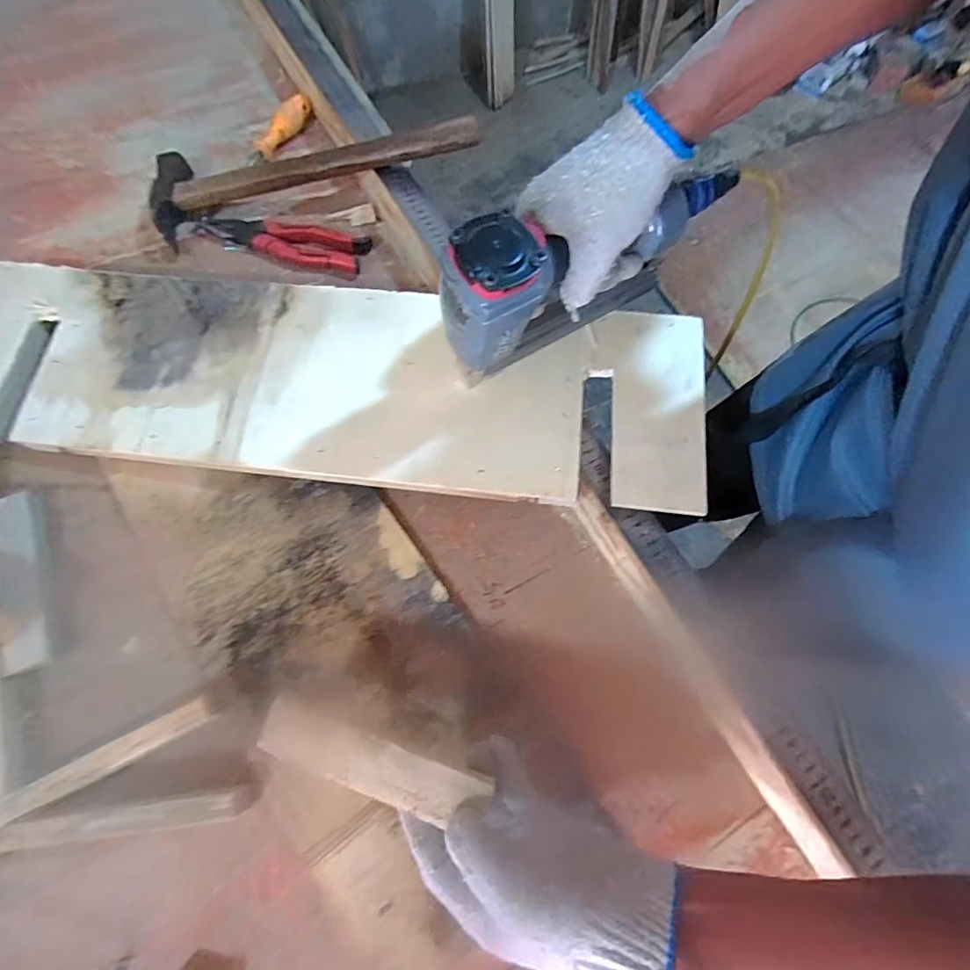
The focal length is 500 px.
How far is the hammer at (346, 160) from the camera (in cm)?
57.5
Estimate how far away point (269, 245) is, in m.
0.58
